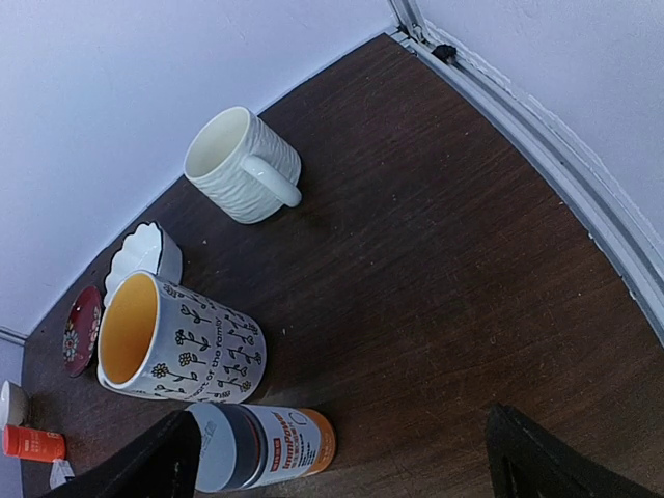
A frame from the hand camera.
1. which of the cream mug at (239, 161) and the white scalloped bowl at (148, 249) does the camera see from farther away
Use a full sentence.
Between the white scalloped bowl at (148, 249) and the cream mug at (239, 161), the one that lies farther from the camera is the white scalloped bowl.
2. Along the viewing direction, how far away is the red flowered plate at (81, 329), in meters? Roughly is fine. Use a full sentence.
Relative to the camera, the red flowered plate at (81, 329) sits at a depth of 0.47 meters.
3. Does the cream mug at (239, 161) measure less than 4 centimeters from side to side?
No.
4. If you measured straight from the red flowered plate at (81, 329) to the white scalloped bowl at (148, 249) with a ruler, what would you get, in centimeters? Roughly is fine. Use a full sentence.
Between the red flowered plate at (81, 329) and the white scalloped bowl at (148, 249), the distance is 23 centimeters.
